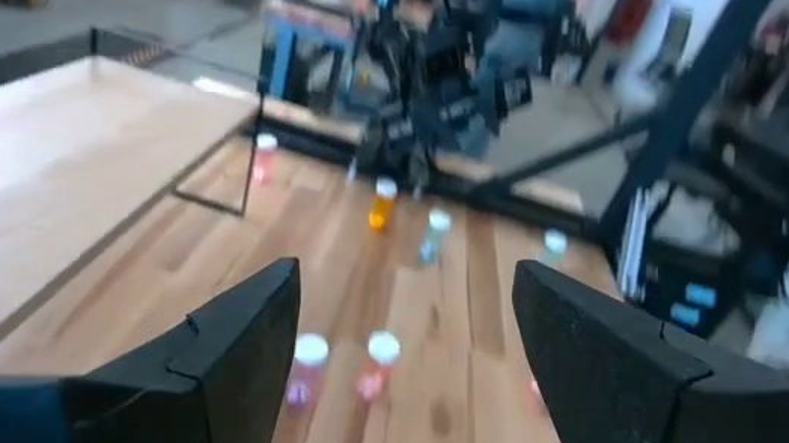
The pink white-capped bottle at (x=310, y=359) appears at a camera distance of 383 millimeters.
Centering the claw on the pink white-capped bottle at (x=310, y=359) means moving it 59 millimeters left and 195 millimeters down.
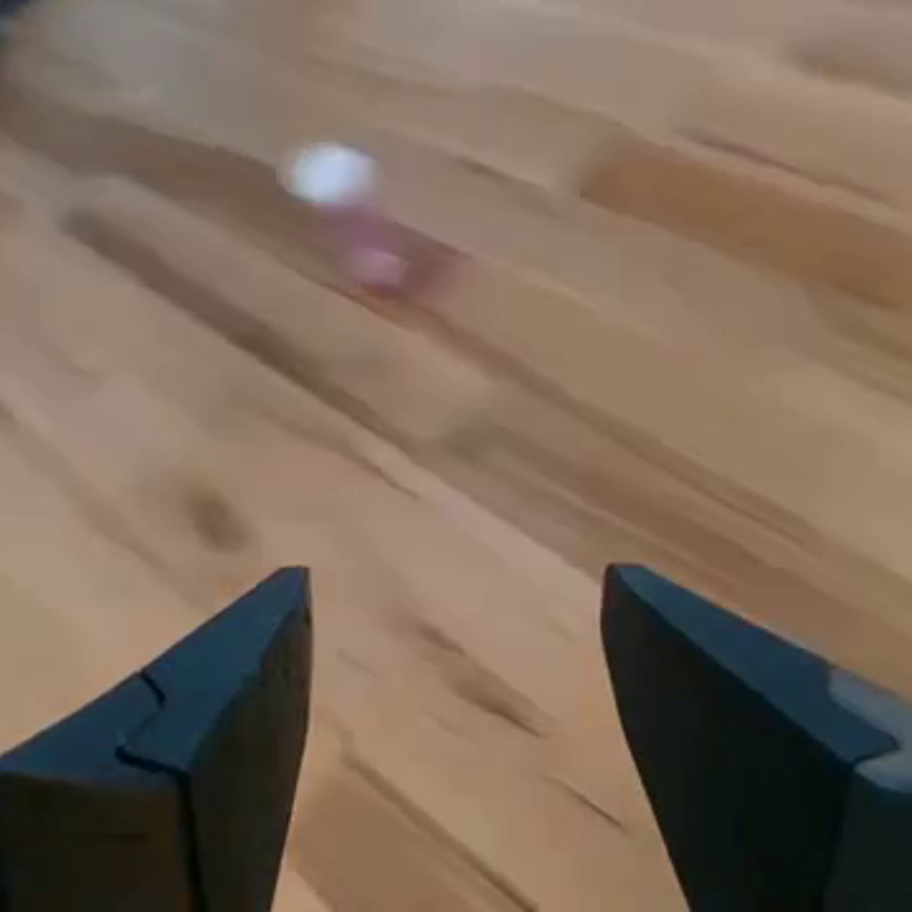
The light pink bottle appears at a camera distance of 307 millimeters.
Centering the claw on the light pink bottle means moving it 35 millimeters left and 45 millimeters up.
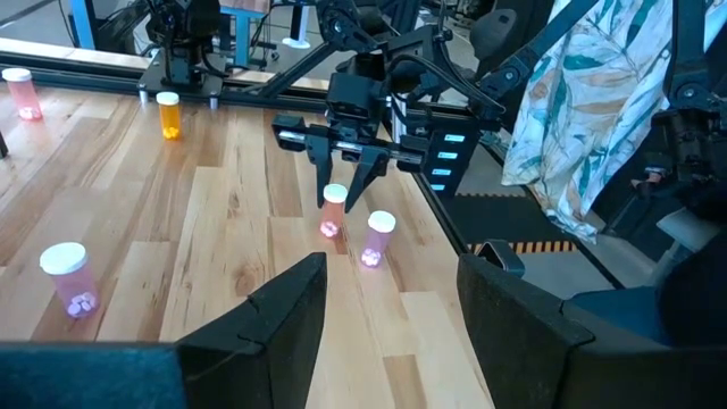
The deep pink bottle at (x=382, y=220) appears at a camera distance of 380 millimeters.
